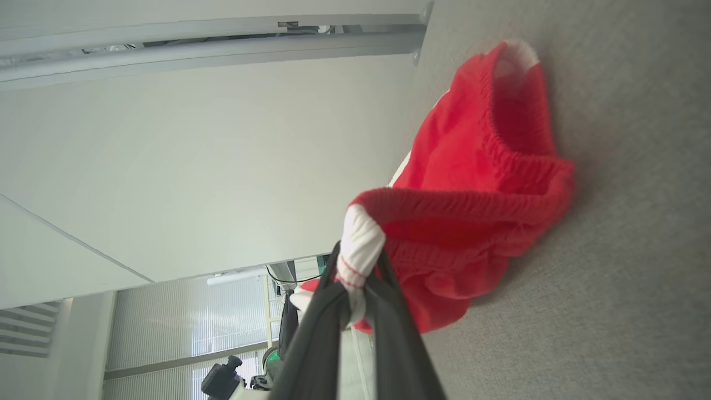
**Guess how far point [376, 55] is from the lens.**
53.4 cm

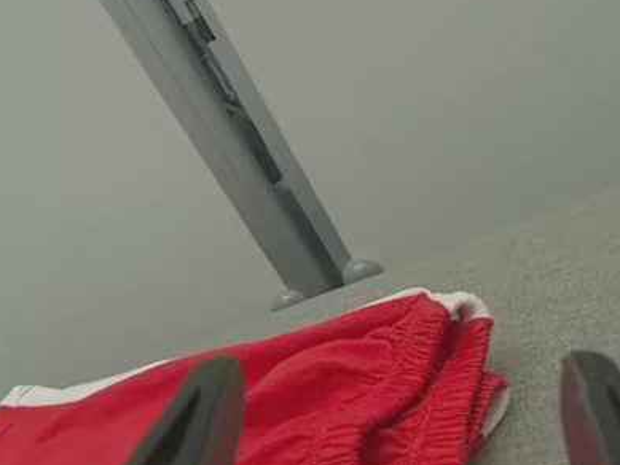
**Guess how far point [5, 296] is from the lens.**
78.9 cm

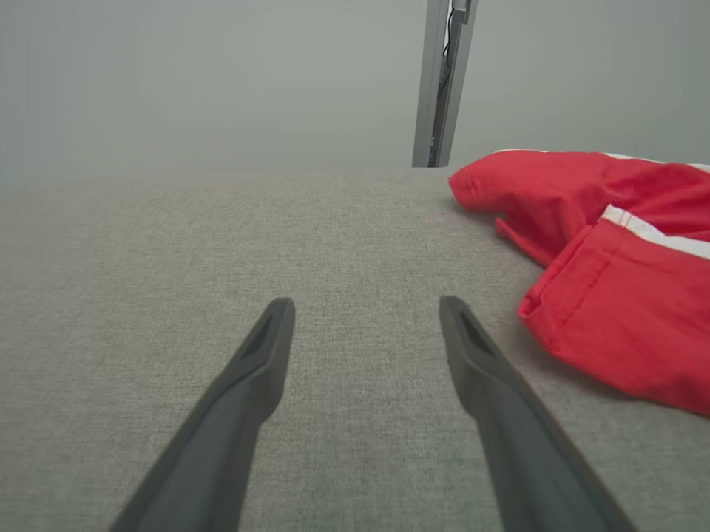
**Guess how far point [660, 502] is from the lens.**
12.3 cm

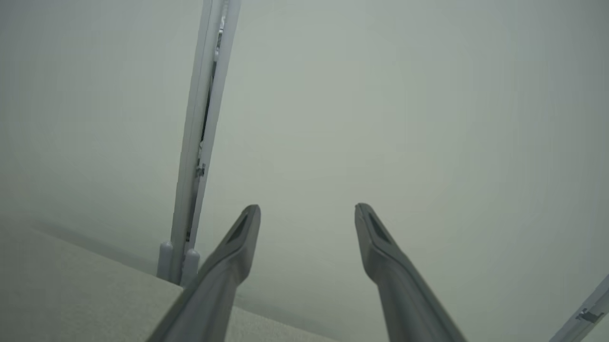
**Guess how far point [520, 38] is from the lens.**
37.5 cm

